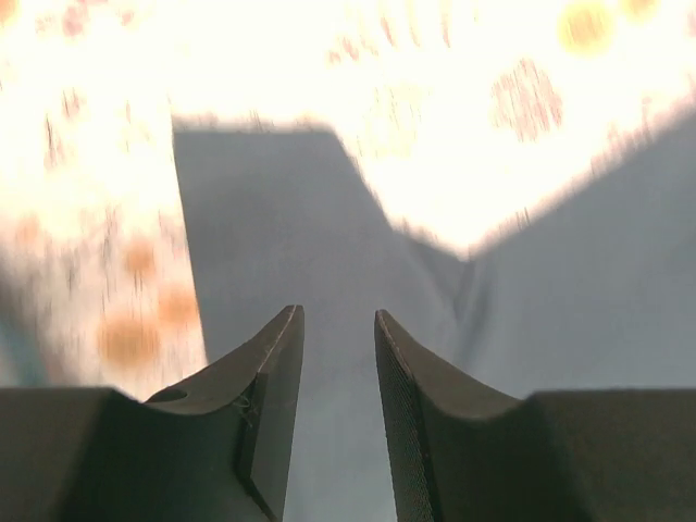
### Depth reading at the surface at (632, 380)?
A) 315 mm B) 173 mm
A

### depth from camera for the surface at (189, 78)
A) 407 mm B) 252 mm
B

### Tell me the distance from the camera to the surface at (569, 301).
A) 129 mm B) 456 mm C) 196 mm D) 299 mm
D

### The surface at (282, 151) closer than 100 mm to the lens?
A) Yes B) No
B

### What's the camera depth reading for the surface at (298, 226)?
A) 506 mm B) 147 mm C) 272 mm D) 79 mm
C

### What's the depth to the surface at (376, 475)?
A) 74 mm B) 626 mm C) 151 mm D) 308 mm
D

